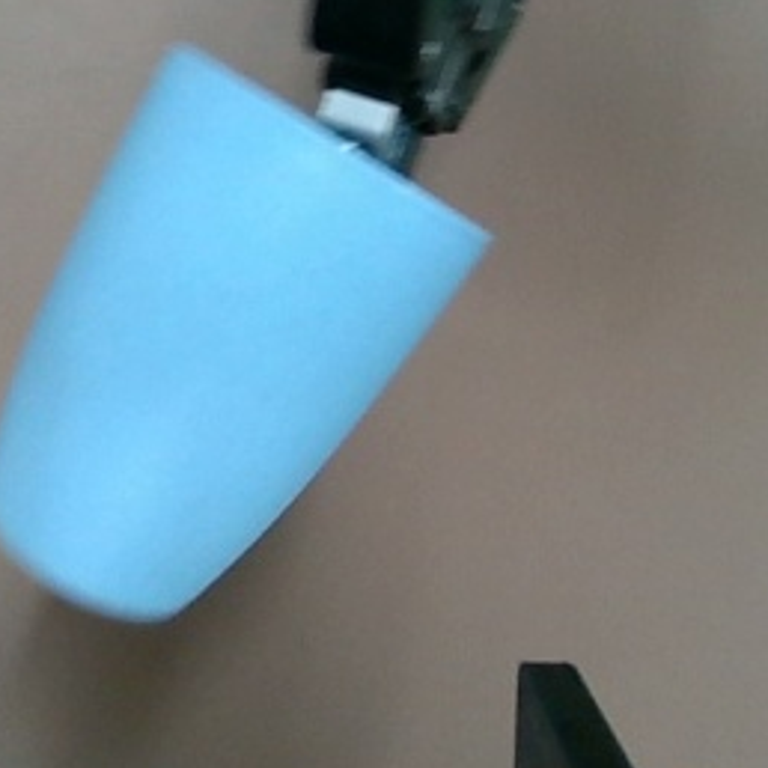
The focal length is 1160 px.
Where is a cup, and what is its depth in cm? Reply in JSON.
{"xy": [254, 275], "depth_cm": 25.5}
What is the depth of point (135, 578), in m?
0.274
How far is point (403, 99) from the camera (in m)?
0.300
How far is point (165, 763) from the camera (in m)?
0.458
